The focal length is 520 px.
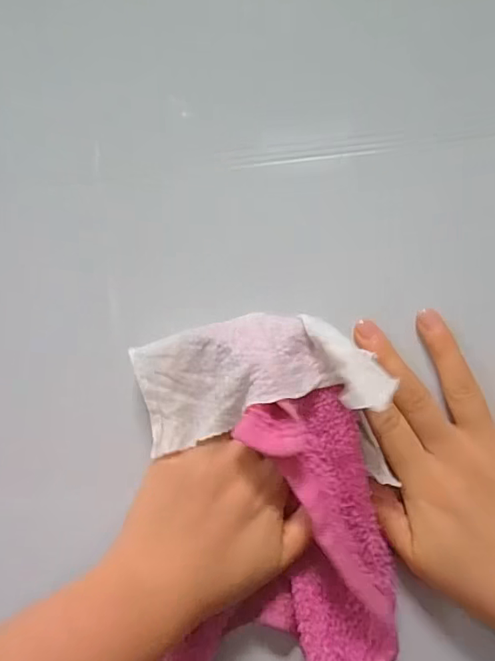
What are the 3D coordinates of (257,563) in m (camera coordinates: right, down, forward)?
(0.005, 0.121, 0.270)

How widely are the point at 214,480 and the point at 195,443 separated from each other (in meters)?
0.023

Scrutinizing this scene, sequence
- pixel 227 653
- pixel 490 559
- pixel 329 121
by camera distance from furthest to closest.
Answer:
pixel 329 121
pixel 227 653
pixel 490 559

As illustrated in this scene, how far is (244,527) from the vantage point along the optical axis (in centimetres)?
27.4

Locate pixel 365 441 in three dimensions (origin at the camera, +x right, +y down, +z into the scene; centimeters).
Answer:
(6.5, 6.1, 28.5)

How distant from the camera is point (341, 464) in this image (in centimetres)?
27.7

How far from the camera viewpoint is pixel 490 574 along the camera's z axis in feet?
0.821

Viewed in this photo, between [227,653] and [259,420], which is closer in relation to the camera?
[259,420]

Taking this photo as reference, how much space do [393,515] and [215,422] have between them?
0.107m

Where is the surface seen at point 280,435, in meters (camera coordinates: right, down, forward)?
(0.017, 0.053, 0.263)

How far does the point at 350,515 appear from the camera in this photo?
274 mm

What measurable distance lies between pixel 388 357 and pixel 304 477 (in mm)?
80

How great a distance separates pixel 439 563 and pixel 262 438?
109mm

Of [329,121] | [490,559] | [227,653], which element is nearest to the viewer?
[490,559]

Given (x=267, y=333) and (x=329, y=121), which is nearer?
(x=267, y=333)

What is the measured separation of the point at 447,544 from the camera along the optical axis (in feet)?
0.857

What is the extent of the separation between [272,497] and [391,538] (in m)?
0.066

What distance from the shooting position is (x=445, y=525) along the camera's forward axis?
26.3 cm

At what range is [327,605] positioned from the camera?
0.286 m

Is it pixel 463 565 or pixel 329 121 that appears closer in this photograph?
pixel 463 565

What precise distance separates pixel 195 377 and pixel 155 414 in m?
0.031

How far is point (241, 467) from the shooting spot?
28.3cm

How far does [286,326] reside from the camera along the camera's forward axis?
0.290 meters
